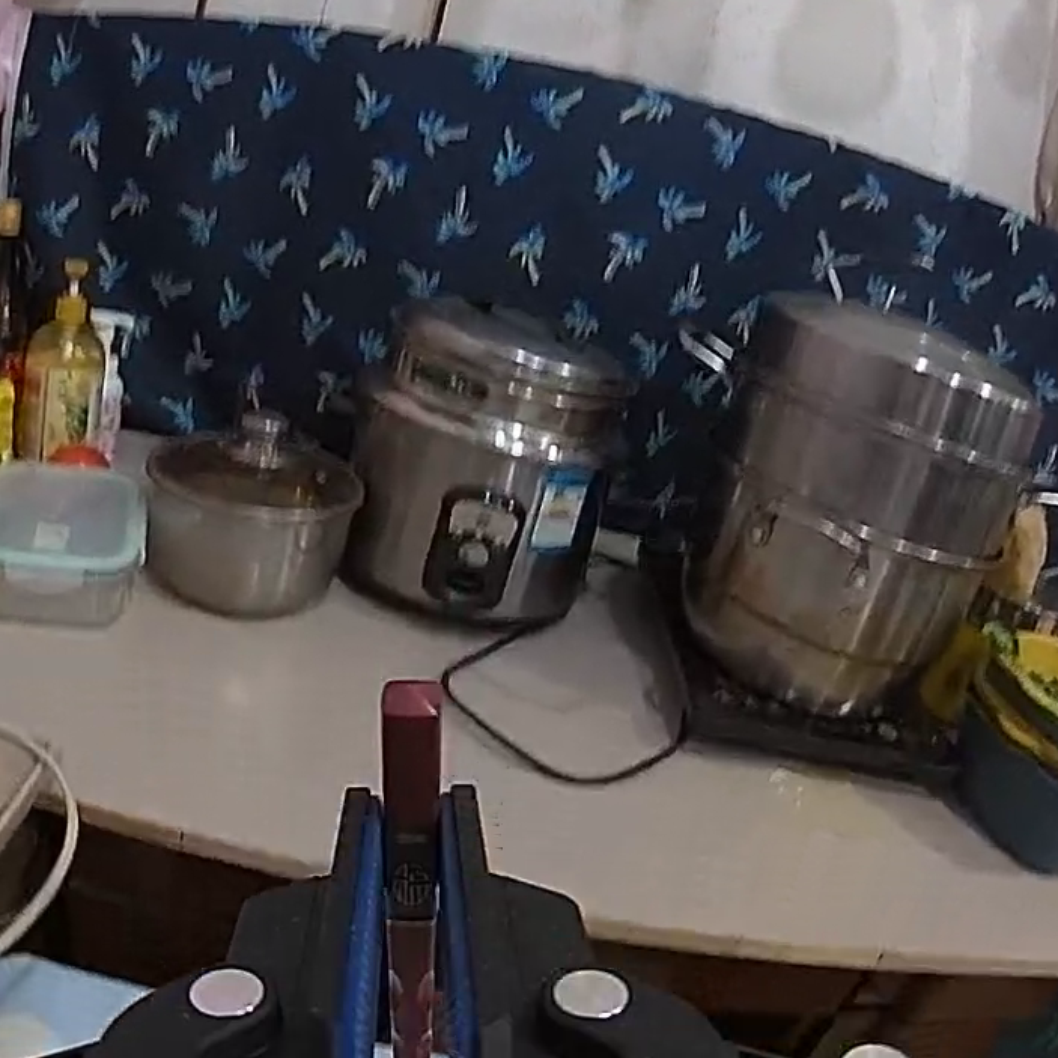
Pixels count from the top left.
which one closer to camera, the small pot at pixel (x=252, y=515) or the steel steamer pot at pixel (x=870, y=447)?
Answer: steel steamer pot
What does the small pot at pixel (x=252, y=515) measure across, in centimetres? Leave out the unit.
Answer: 17.0
